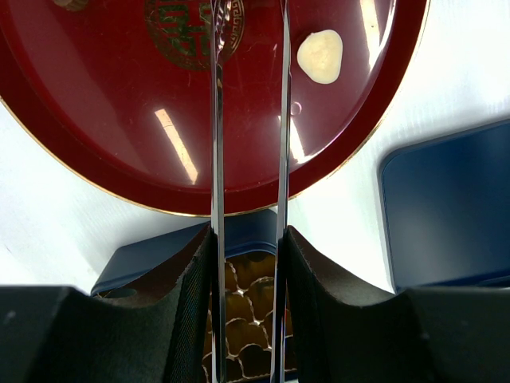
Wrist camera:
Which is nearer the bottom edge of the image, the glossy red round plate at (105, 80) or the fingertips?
the fingertips
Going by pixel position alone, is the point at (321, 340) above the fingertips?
no
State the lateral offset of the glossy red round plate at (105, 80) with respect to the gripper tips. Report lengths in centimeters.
11.1 left
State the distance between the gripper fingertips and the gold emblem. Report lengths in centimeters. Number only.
16.1
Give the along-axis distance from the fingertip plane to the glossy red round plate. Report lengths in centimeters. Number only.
13.8
